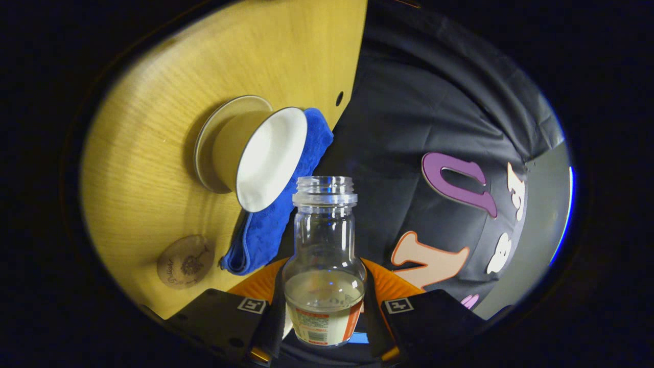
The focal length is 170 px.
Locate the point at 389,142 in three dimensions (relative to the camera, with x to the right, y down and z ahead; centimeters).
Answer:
(20.8, -17.4, 50.4)

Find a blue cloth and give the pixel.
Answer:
[276,214]

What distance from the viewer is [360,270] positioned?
100 millimetres

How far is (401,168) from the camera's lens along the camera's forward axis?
50.0cm

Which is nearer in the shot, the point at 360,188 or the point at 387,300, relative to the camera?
the point at 387,300

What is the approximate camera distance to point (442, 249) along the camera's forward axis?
0.407m

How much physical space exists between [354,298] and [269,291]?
5.6 centimetres

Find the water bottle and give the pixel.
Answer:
[324,266]

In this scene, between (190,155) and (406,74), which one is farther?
(406,74)

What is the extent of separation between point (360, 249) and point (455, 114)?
2.328 ft

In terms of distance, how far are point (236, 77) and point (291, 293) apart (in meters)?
0.229

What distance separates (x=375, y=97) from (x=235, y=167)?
56.1 cm

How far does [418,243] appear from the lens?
42.8cm

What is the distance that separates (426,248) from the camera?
41.9 centimetres

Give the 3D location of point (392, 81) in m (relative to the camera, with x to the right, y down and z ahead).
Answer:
(0.230, -0.436, 0.434)

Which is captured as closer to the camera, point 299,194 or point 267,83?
point 299,194

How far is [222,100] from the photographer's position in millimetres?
119

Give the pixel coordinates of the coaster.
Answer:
(185,261)

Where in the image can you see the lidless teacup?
(258, 154)

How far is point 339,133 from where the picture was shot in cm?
55.5

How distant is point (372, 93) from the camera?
0.473 meters
